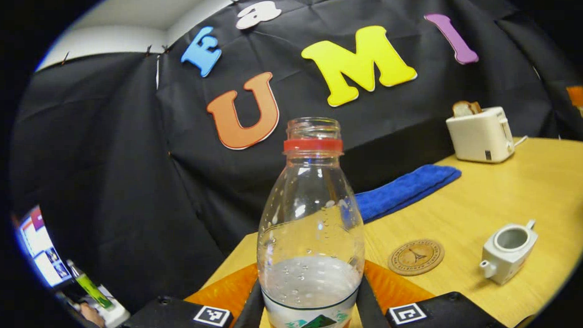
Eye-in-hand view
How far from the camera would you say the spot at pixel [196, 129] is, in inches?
29.1in
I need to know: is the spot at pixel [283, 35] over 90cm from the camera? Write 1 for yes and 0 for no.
0
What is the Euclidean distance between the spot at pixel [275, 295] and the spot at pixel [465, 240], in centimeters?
30.1cm
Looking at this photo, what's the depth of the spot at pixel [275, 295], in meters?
0.074m
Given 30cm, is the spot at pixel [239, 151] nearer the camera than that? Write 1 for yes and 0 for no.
0
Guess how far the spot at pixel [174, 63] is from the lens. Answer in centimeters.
81.3cm
